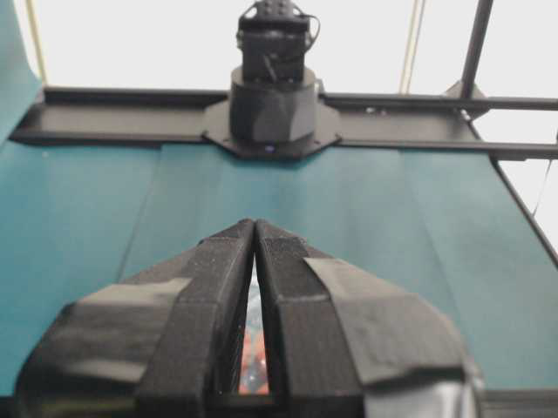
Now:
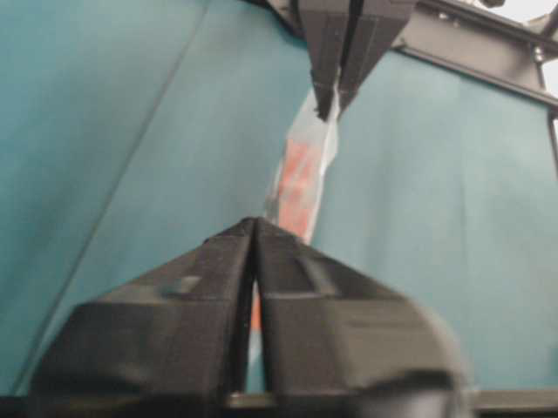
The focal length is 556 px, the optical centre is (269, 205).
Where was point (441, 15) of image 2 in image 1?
[368, 109]
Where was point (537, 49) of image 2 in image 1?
[463, 111]
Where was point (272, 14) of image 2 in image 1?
[217, 147]
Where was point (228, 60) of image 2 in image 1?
[185, 191]
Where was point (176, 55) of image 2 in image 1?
[137, 199]
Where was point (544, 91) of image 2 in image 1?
[481, 141]
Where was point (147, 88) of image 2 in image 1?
[115, 231]
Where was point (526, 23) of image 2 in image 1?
[444, 93]
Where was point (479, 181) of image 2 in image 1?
[442, 226]
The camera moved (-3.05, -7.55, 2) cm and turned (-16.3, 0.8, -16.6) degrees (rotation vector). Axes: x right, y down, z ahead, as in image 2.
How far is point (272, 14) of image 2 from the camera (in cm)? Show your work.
Same point in image 1: (217, 147)
Lens distortion: small
Corrected for the turn = (217, 147) rotated by (16.3, -0.8, 16.6) degrees = (249, -36)
Parallax in y = -36 - 14 = -50 px
Pixels from centre = -36 - 205 = -241 px
Depth = (focal length * move down - pixels from centre * move ahead) / parallax = (556 * (-7.55) - (-241) * 2) / (-50) = (-4197.8 - (-482)) / (-50) = -3715.8 / (-50) = 74.3 cm
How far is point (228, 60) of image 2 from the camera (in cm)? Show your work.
Same point in image 1: (185, 191)
Lens distortion: small
Corrected for the turn = (185, 191) rotated by (16.3, -0.8, 16.6) degrees = (204, 2)
Parallax in y = 2 - 60 = -58 px
Pixels from centre = 2 - 205 = -203 px
Depth = (focal length * move down - pixels from centre * move ahead) / parallax = (556 * (-7.55) - (-203) * 2) / (-58) = (-4197.8 - (-406)) / (-58) = -3791.8 / (-58) = 65.4 cm
